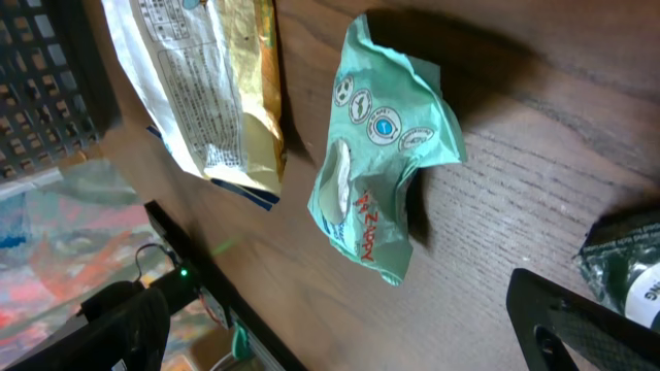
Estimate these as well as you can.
(1) Quick check: fingertips to the teal packet near 395,135, along the approach axis, how far? A rough figure will do.
Solution: About 5 cm.
(2) For the fingers to point straight at the teal packet near 395,135, how much horizontal and vertical travel is needed? A rough figure will do.
Solution: 3 cm right / 4 cm up.
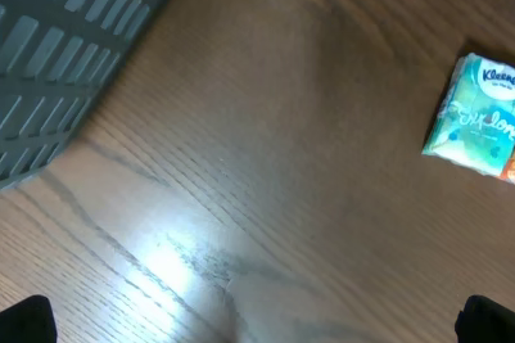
(3) Quick check: fingertips to the teal packet near 493,90, along the approach axis, how far? A rough figure will do.
Solution: About 21 cm.
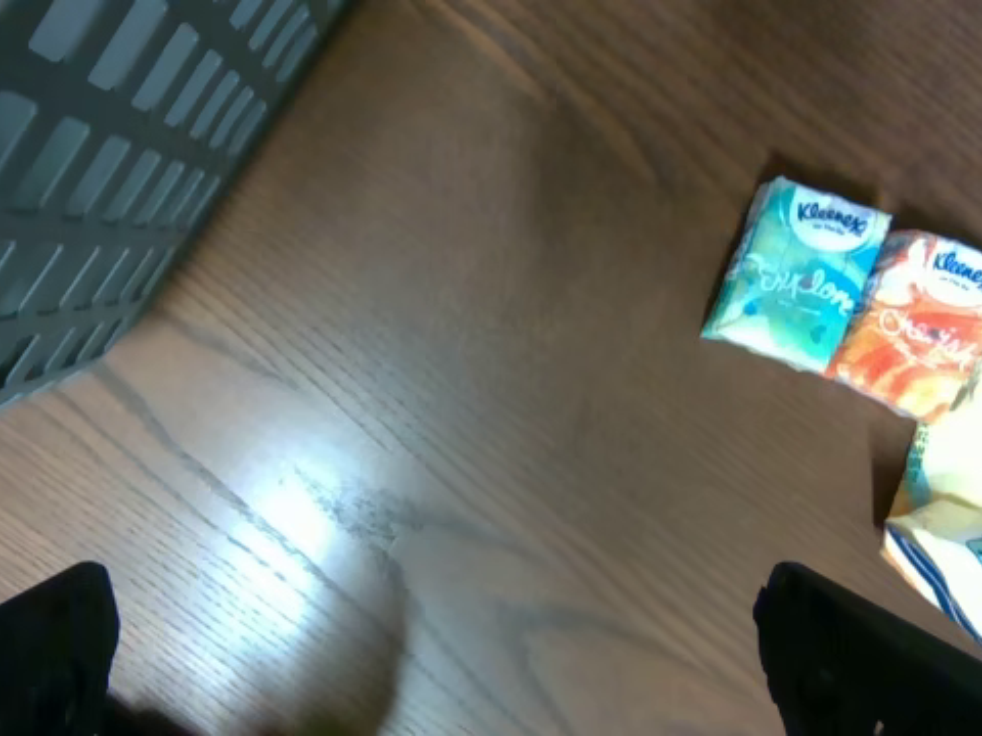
(4) Quick check: fingertips to the teal packet near 815,236, along the approach axis, how far? A rough figure will do.
Solution: About 21 cm.
